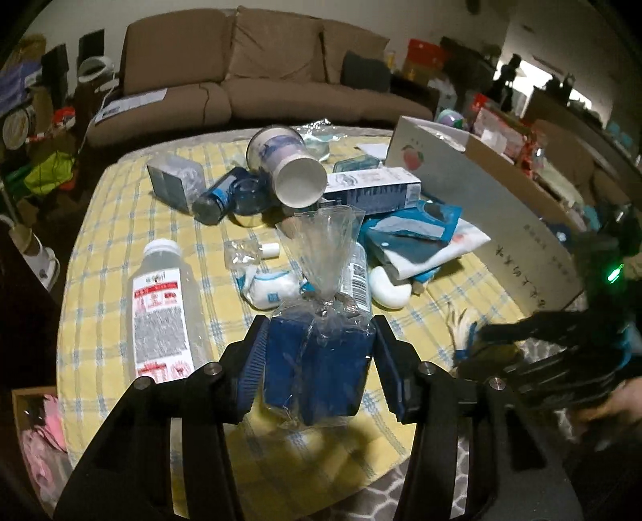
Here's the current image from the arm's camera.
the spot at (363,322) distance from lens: 10.4 cm
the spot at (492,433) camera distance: 4.3 cm
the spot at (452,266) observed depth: 28.1 cm
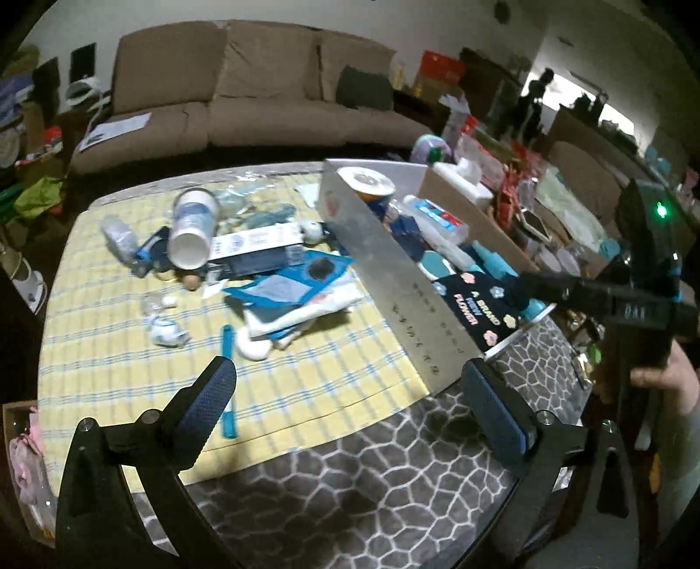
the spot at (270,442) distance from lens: 23.0 cm
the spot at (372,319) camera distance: 36.9 cm
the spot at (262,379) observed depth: 27.4 cm
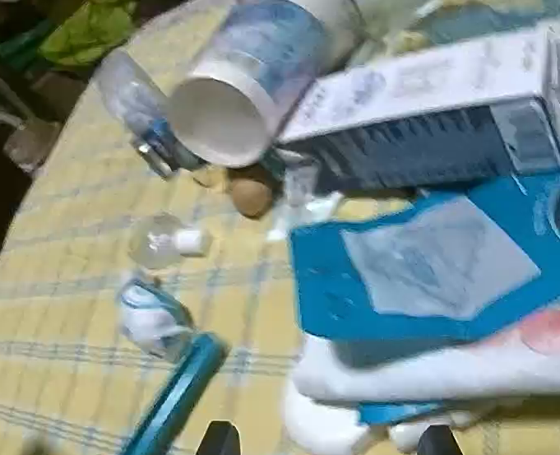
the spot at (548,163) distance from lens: 17.4 cm
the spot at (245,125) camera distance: 23.7 cm
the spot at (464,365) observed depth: 13.3 cm
